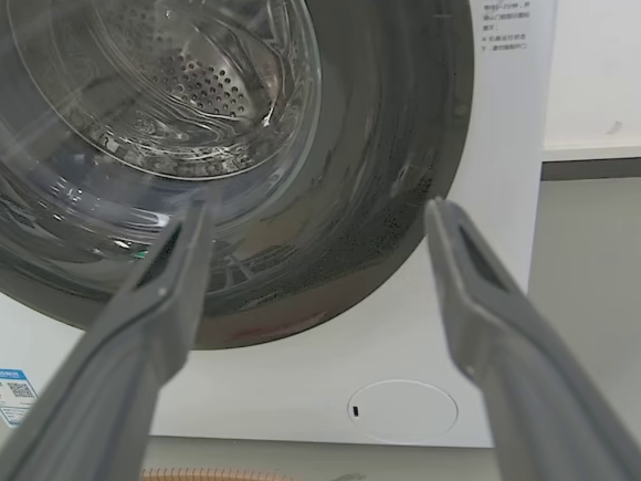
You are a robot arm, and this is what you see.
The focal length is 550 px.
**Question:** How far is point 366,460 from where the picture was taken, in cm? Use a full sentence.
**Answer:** Point 366,460 has a depth from the camera of 65 cm.

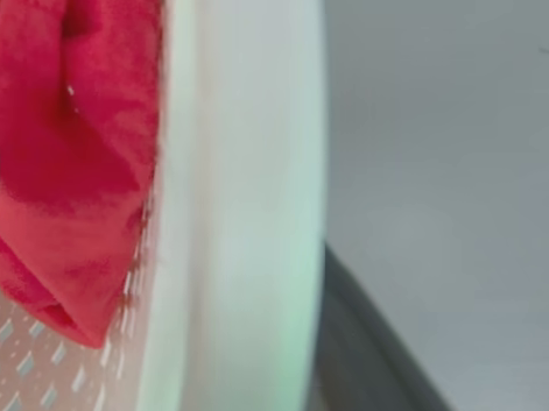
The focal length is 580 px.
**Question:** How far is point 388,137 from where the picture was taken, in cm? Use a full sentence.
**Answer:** Point 388,137 has a depth from the camera of 23 cm.

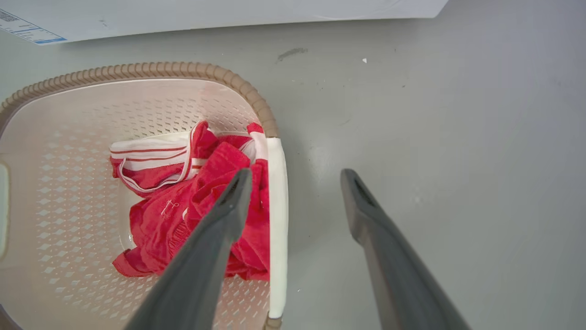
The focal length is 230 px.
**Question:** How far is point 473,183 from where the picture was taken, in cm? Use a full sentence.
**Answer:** Point 473,183 has a depth from the camera of 26 cm.

